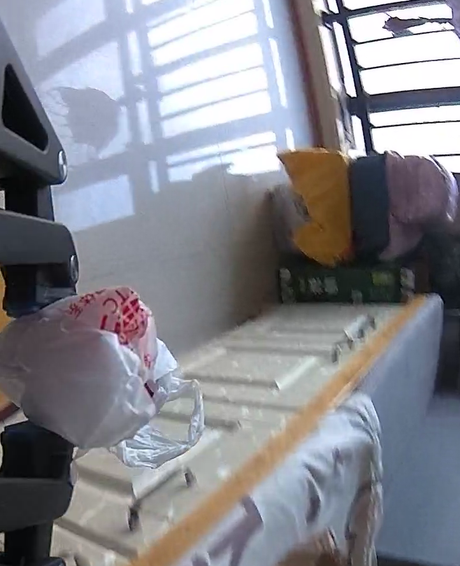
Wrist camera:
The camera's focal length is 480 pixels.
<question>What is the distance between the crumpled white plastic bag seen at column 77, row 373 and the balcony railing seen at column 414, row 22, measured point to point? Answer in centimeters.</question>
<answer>Close to 143.5 centimeters.</answer>
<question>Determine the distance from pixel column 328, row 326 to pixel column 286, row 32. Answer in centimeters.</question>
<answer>131.3 centimeters</answer>
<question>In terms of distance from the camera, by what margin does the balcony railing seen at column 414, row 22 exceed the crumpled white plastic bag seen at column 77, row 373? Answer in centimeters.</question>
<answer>The balcony railing seen at column 414, row 22 is farther by 105.6 centimeters.</answer>
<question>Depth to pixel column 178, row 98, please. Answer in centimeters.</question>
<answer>116.4 centimeters.</answer>
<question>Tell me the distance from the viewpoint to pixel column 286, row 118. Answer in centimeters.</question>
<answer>Close to 168.5 centimeters.</answer>
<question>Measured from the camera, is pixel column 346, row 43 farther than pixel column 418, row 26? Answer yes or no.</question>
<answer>Yes.</answer>
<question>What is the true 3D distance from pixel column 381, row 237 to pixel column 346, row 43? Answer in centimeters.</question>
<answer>They're about 105.1 centimeters apart.</answer>
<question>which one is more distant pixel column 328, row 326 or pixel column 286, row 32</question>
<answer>Pixel column 286, row 32.</answer>
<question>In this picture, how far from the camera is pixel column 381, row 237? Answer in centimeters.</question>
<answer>Somewhere near 132.2 centimeters.</answer>
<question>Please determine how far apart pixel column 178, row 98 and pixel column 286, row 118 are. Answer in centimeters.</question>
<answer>63.3 centimeters</answer>
